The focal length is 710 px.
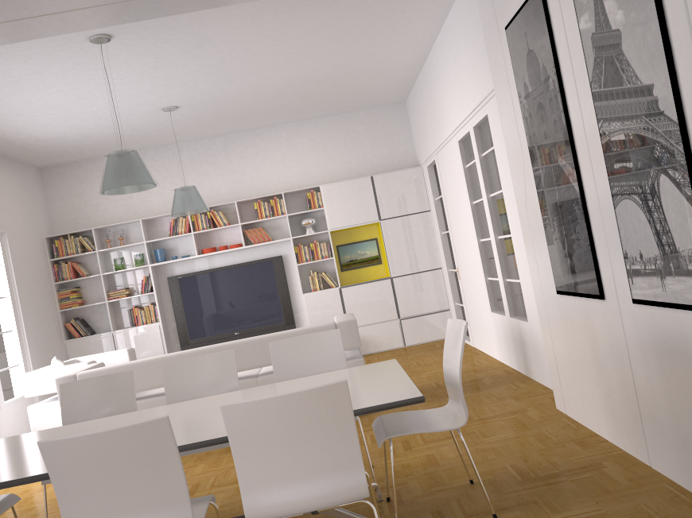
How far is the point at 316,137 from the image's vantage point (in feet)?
33.9

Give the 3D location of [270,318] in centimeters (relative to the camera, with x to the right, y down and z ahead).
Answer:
(-107, 85, 1012)

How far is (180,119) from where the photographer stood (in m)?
8.90

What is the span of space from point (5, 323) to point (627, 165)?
7.45 m

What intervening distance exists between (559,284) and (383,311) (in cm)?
556

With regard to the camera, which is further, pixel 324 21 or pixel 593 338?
pixel 324 21

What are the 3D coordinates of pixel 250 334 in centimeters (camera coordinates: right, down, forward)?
(-137, 109, 1012)

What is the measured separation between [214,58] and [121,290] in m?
4.36

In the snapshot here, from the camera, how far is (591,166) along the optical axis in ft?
12.0

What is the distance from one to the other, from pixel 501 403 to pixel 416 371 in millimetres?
2293

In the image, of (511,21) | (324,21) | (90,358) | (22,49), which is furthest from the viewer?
(90,358)

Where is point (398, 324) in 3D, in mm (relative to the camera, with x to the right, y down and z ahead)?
(748, 927, 9952)

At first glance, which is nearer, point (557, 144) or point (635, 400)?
point (635, 400)

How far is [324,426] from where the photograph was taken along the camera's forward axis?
261 centimetres

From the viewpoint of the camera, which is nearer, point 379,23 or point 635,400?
point 635,400

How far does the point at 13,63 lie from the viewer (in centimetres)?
591

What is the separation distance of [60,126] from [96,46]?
2588 millimetres

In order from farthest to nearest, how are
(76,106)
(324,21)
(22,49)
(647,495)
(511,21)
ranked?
(76,106), (324,21), (22,49), (511,21), (647,495)

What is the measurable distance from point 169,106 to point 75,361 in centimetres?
315

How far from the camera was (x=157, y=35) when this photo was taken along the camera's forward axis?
19.3 feet

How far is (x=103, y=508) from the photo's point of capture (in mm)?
2610

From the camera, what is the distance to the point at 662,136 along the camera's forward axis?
2.83 meters

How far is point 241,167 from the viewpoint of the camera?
1029 centimetres
